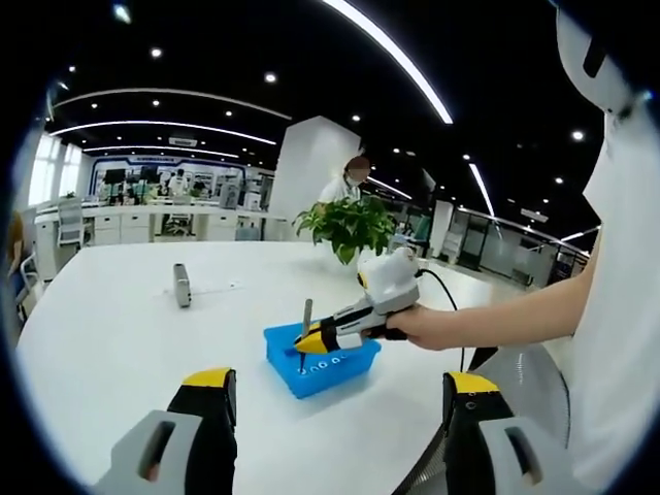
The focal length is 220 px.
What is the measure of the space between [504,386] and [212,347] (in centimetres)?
48.9

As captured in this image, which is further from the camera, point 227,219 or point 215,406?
point 227,219

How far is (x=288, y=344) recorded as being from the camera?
0.35m

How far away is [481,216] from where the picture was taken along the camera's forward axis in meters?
4.76

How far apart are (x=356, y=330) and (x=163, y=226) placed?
5.15 meters

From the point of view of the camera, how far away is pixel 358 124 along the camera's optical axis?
3.12 m

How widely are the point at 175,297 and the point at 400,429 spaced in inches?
21.14

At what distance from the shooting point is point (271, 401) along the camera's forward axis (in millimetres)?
244

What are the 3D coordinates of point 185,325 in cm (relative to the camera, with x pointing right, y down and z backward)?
(-31.1, 11.3, -33.4)

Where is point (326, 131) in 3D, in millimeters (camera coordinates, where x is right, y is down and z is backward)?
(-266, -2129, -2912)

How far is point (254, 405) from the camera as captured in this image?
22.8 centimetres

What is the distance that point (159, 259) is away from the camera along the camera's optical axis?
582 millimetres

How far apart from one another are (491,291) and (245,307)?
4.611ft

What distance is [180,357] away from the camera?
256mm

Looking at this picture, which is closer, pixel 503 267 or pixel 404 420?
pixel 404 420

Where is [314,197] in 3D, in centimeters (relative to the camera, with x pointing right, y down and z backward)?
(-44.1, -105.7, -313.3)

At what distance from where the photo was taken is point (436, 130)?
2.66 meters

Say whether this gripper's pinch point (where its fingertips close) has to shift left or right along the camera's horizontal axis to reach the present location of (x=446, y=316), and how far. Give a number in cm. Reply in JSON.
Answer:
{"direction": "right", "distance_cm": 12.8}

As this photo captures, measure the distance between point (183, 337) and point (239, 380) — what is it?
0.481ft

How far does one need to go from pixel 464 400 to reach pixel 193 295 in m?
0.57

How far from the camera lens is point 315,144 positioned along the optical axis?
9.455ft

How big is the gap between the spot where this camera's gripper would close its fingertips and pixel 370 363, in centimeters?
26.0

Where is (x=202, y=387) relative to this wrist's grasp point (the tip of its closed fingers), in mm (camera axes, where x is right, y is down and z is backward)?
(-68, -4, 43)

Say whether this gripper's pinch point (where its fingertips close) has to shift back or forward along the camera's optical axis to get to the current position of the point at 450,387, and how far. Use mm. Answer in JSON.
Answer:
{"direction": "back", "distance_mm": 28}

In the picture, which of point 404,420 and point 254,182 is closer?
point 404,420

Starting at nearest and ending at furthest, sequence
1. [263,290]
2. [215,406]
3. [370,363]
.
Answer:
1. [215,406]
2. [370,363]
3. [263,290]

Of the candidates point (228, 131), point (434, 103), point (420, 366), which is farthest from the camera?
point (228, 131)
